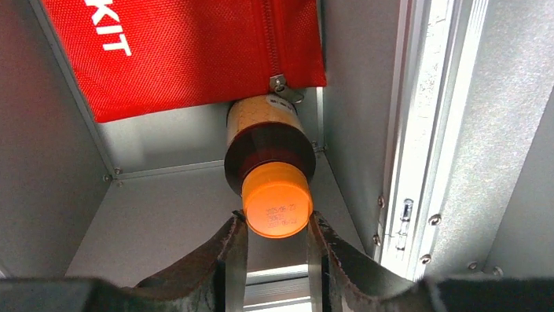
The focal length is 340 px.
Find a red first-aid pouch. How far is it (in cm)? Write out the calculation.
Location: (174, 45)
Endpoints: (65, 53), (321, 53)
Size in pixels = 321 - 65 = 256 px
True size ~ 13.6 cm
Depth = focal length * true size / size in pixels = 340 * 13.6 / 256 = 18.1 cm
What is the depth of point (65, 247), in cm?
17.3
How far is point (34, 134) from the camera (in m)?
0.160
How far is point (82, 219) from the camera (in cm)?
19.3
